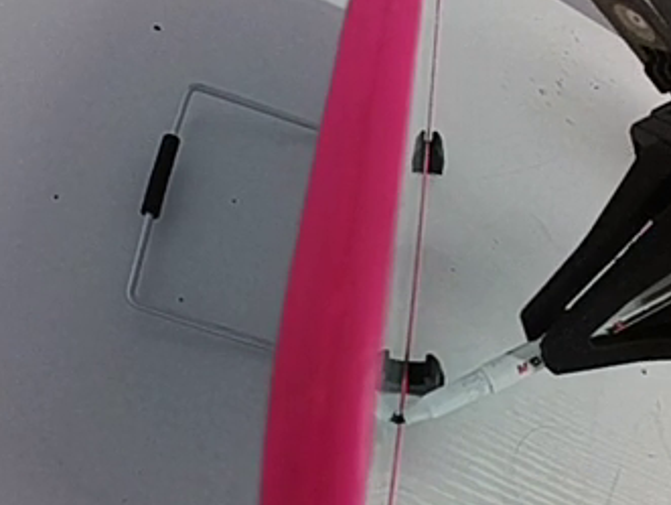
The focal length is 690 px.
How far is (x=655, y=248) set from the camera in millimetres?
197

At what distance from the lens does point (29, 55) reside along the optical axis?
41.4 cm

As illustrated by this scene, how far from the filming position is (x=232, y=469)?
0.317 m

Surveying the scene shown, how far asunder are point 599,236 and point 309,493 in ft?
0.637

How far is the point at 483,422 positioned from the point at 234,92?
25.9cm

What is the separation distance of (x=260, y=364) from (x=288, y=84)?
0.204 m

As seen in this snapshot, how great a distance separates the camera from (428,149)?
1.517ft

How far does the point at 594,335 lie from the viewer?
0.211 m

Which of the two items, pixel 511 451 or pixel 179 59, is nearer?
pixel 511 451

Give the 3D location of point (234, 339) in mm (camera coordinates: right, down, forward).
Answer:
(-52, 45, 352)

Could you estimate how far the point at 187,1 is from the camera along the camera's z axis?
0.480 meters

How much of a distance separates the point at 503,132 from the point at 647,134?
0.882 ft

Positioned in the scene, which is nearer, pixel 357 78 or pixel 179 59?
pixel 357 78

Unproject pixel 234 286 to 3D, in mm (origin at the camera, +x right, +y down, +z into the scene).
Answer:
(-54, 18, 368)

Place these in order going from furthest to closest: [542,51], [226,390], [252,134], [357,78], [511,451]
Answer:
[542,51], [252,134], [511,451], [226,390], [357,78]

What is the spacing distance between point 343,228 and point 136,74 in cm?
42.1

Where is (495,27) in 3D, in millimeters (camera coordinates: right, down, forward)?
(138, -196, 567)

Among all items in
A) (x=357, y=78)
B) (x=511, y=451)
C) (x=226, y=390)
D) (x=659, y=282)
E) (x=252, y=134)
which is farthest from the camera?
(x=252, y=134)

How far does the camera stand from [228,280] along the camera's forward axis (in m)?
0.369

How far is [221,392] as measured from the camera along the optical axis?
336 mm

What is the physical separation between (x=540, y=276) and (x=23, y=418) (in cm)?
31.8

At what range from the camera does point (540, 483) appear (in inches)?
14.01

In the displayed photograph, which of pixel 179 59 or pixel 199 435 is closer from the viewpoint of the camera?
pixel 199 435
